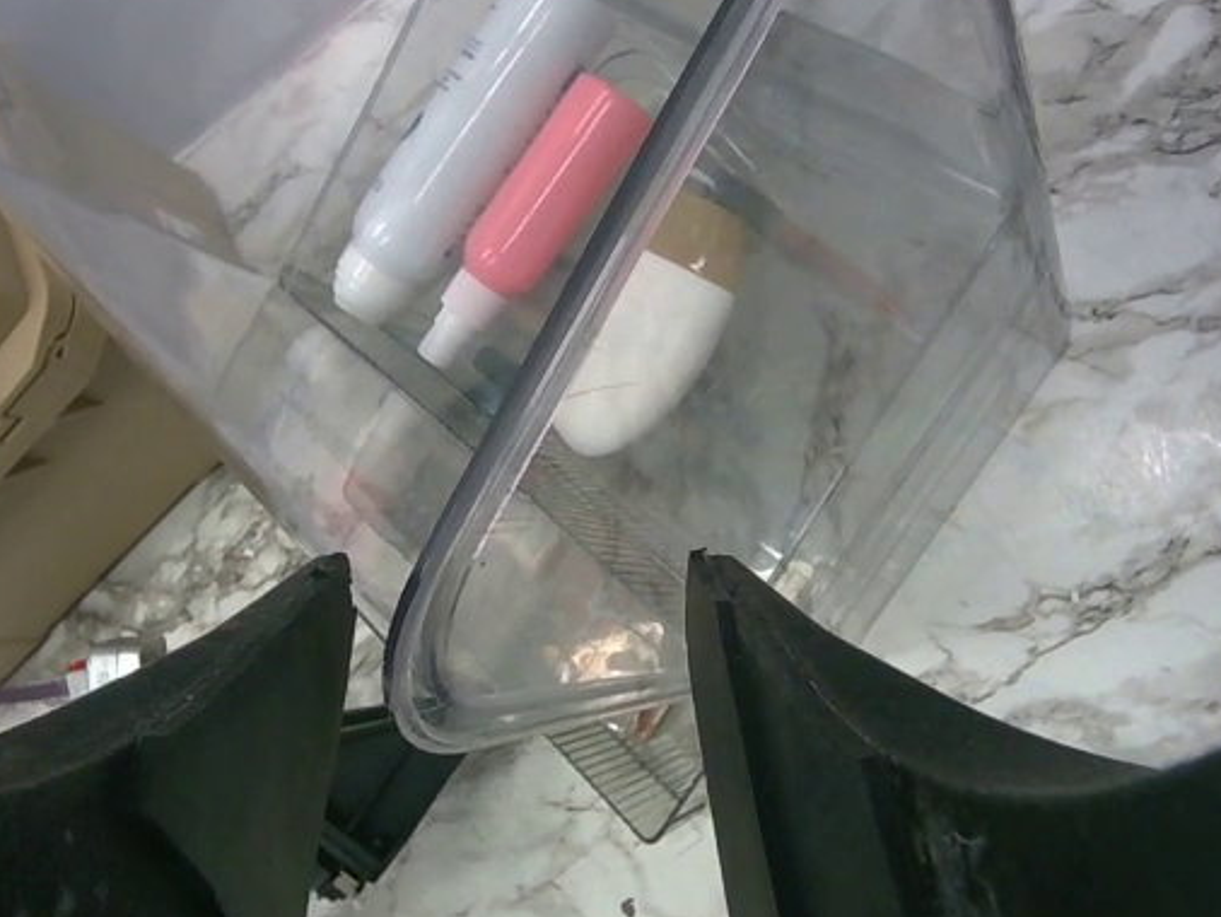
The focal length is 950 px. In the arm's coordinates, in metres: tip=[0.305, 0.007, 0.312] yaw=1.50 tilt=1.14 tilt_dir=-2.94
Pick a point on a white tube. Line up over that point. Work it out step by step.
White tube: at (544, 25)
Spot straight below the gripper: (913, 613)
Gap right in the picture ≈ -0.079 m
Gap up in the picture ≈ 0.210 m
Picture right, in the arm's axes = (cos(yaw), sin(yaw)) = (cos(1.50), sin(1.50)) = (0.071, 0.997)
Picture up, in the arm's axes = (-sin(yaw), cos(yaw)) = (-0.997, 0.071)
Move = gap right * picture right + gap up * picture up = -0.079 * (0.071, 0.997) + 0.210 * (-0.997, 0.071) = (-0.215, -0.064) m
New position = tip + move = (0.305, 0.007) + (-0.215, -0.064) = (0.090, -0.057) m
Length of the move = sqrt((-0.215)^2 + (-0.064)^2) = 0.224 m
Lined up already (within 0.02 m)? 0.224 >= 0.02, so no
